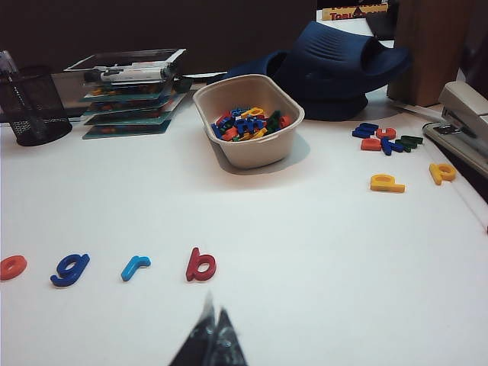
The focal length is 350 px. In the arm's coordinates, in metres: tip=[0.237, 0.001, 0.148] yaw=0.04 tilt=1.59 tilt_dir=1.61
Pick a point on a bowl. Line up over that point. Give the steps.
Bowl: pixel (248, 122)
Going straight down, the gripper lands: below the picture
Offset right in the picture ≈ -0.009 m
Offset up in the picture ≈ 0.377 m
Picture right, in the arm's axes = (cos(yaw), sin(yaw)) = (cos(0.04), sin(0.04)) = (0.999, 0.040)
Picture up, in the arm's axes = (-sin(yaw), cos(yaw)) = (-0.040, 0.999)
Move = offset right × picture right + offset up × picture up = -0.009 × (0.999, 0.040) + 0.377 × (-0.040, 0.999) = (-0.024, 0.376) m
Target = tip + move = (0.237, 0.001) + (-0.024, 0.376) = (0.213, 0.377) m
Distance to move = √((-0.024)² + 0.376²) = 0.377 m
Lined up already (within 0.02 m)? 0.377 ≥ 0.02, so no
